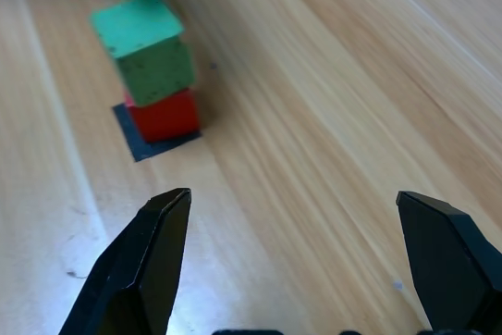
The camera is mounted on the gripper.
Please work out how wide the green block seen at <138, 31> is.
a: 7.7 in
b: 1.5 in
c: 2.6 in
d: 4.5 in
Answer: b
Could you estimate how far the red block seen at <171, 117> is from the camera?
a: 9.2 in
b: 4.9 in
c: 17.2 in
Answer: a
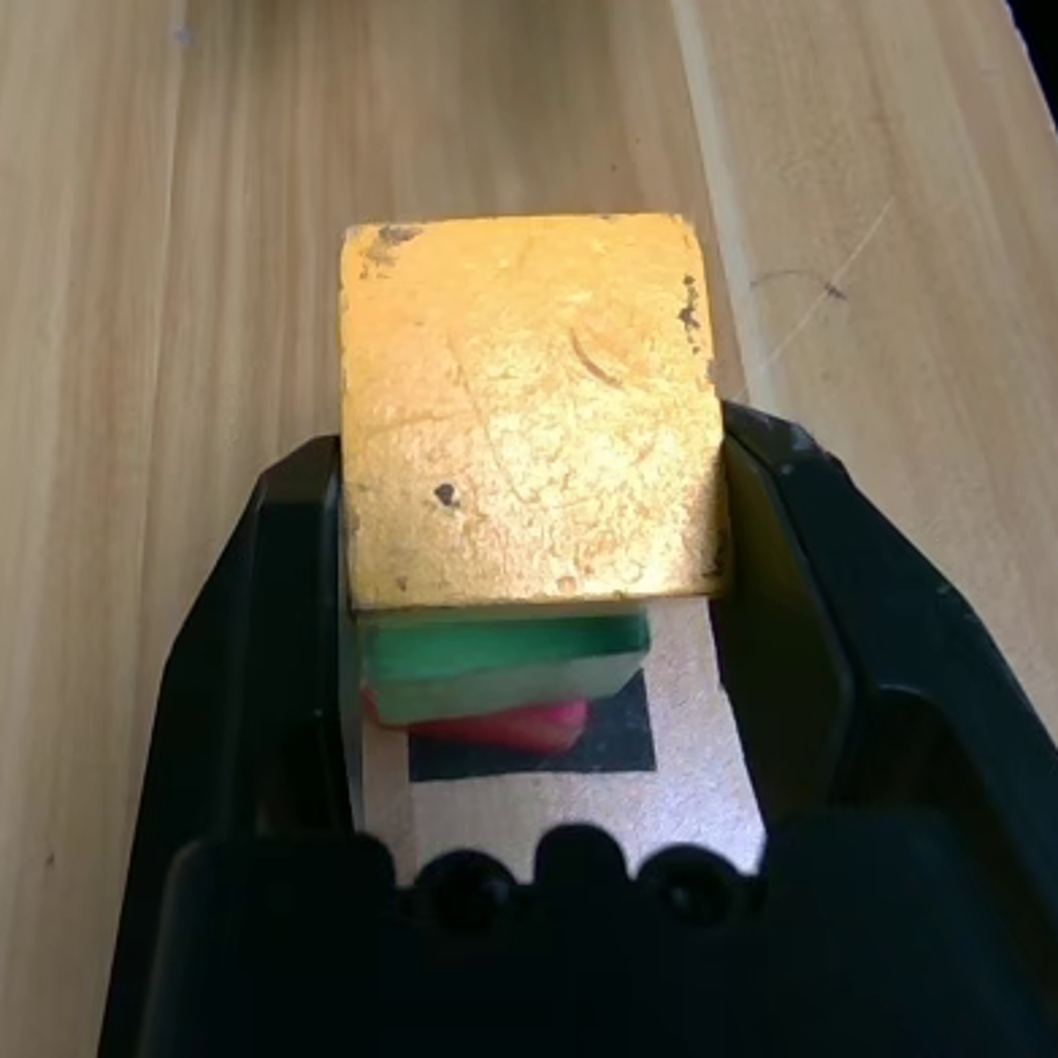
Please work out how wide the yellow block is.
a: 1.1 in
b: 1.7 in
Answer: b
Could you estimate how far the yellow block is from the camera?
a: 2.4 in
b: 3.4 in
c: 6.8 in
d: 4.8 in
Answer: d
